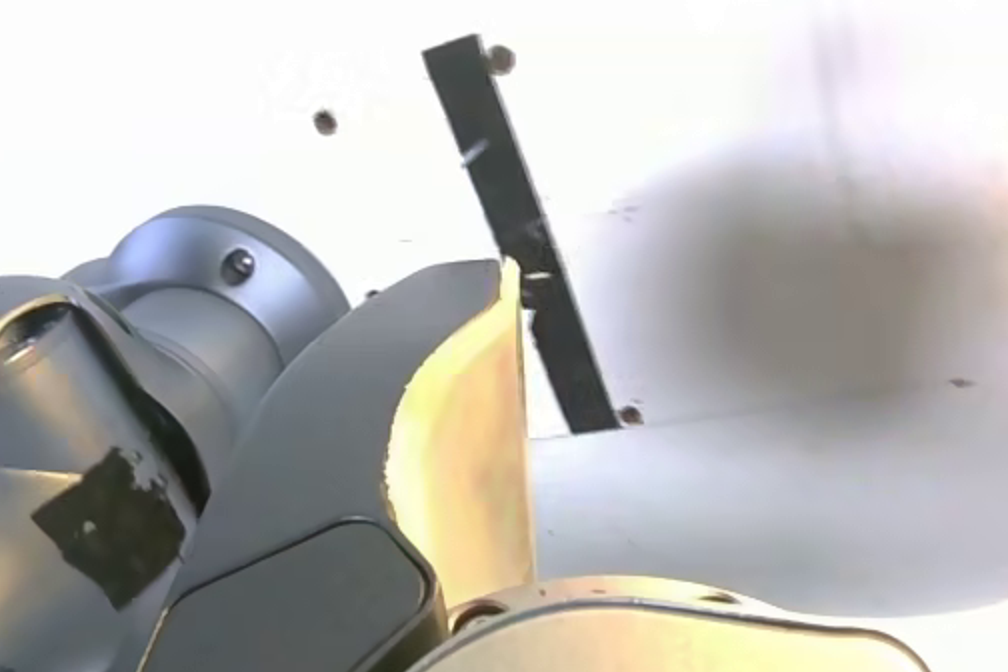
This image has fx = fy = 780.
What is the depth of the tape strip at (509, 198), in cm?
28.1
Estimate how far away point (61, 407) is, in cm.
21.0
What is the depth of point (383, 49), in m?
0.244
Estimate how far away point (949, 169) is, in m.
0.224
